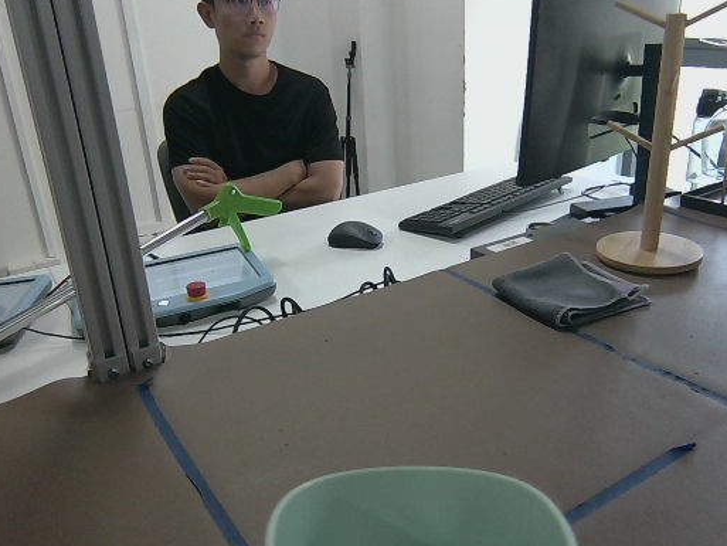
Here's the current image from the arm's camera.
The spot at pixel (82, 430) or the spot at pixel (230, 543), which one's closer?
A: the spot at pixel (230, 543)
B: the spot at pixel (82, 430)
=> A
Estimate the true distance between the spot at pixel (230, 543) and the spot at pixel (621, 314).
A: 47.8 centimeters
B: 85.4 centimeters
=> A
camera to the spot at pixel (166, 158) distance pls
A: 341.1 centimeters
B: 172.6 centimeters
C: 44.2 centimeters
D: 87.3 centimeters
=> B
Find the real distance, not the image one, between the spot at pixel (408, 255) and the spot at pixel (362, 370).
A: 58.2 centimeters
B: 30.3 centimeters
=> A
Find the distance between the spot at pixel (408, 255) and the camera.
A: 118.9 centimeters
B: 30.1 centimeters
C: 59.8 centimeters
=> A
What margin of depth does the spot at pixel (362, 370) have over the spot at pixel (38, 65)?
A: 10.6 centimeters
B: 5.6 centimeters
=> A
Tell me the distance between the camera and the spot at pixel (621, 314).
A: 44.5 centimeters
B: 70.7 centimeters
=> B
